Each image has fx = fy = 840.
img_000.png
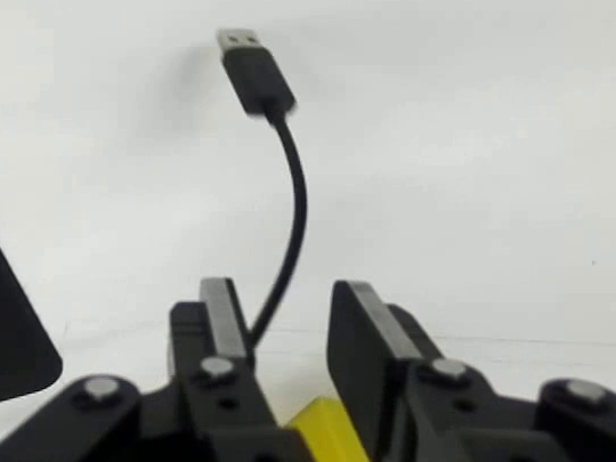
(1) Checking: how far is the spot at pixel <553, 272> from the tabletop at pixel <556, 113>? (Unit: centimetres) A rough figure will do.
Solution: 10 cm
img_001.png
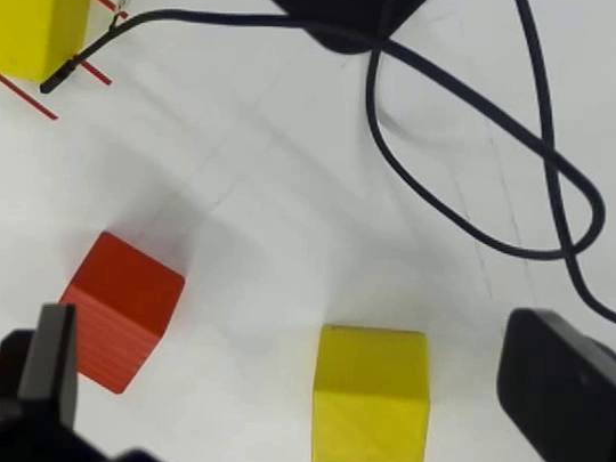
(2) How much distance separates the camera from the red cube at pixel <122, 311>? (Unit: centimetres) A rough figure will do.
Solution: 38 cm
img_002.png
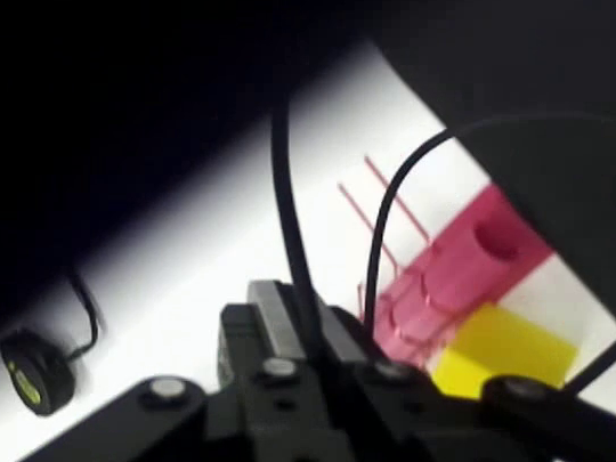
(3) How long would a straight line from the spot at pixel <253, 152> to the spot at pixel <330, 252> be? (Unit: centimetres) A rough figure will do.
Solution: 8 cm
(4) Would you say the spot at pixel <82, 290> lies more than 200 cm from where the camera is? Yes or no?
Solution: No
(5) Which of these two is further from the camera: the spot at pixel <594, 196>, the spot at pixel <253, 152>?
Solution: The spot at pixel <253, 152>
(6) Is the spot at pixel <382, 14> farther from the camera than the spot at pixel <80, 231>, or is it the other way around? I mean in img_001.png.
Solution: The spot at pixel <80, 231>
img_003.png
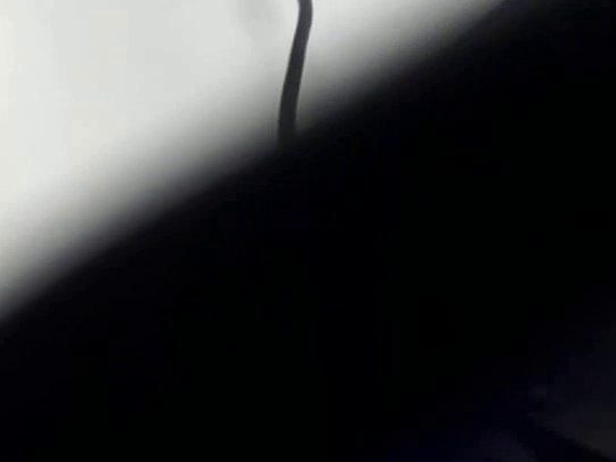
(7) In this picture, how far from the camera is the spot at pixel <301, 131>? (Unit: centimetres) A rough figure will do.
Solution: 34 cm
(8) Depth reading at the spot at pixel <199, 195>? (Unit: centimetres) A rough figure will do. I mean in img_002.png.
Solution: 55 cm
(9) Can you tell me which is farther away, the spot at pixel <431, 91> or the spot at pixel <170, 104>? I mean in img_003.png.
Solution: The spot at pixel <170, 104>
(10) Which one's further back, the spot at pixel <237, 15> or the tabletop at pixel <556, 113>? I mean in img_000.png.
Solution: The tabletop at pixel <556, 113>
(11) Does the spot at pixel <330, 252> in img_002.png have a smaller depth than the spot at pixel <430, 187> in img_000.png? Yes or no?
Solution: No
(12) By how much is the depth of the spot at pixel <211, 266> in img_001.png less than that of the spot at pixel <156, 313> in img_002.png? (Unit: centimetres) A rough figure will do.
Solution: 23 cm
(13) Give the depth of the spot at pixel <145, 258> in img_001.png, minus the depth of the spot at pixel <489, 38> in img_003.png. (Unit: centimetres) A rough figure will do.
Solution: 11 cm
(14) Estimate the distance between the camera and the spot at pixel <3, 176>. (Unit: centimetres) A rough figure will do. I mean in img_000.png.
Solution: 30 cm
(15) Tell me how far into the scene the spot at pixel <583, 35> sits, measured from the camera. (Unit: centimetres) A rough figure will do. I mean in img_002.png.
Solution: 37 cm
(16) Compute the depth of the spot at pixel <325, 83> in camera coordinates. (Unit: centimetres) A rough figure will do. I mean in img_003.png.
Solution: 34 cm
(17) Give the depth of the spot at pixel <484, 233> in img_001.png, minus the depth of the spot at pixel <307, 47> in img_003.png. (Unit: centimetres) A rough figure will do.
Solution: 5 cm
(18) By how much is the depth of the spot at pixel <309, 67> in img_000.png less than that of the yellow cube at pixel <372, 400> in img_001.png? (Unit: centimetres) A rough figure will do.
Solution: 7 cm
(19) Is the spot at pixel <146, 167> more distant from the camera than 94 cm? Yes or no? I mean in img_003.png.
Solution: No
